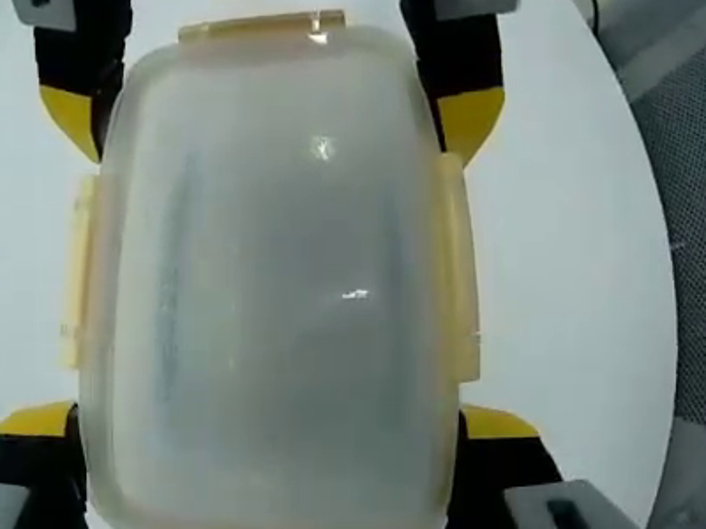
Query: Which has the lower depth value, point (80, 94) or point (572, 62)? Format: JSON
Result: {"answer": "point (80, 94)"}
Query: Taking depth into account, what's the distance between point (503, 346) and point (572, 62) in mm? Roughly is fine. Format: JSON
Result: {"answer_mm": 203}
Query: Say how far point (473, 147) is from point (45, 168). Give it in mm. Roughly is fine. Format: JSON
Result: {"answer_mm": 243}
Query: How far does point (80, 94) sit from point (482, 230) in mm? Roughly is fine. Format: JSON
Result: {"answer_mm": 178}
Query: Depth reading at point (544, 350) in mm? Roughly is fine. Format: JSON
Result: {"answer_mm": 165}
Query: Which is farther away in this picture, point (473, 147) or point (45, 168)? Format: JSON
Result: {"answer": "point (45, 168)"}
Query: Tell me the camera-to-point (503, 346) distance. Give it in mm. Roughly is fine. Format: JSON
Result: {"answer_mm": 165}
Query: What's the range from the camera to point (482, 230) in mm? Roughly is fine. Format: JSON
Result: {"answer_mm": 176}
